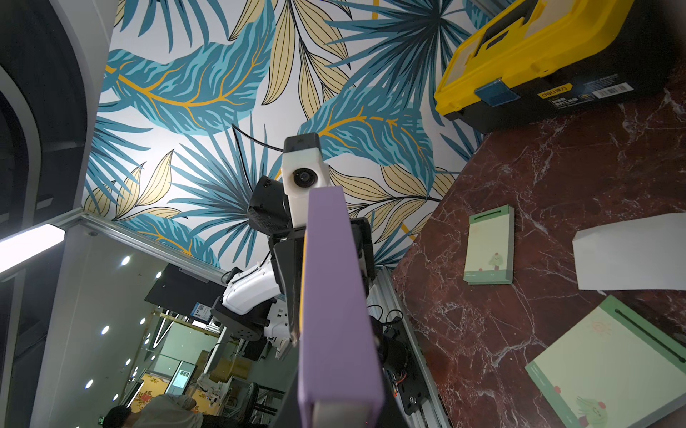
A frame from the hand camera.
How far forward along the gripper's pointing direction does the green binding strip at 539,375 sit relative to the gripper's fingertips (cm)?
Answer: 14.0
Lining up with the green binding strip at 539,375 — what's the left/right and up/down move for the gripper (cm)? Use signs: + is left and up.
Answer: (-27.5, -24.7)
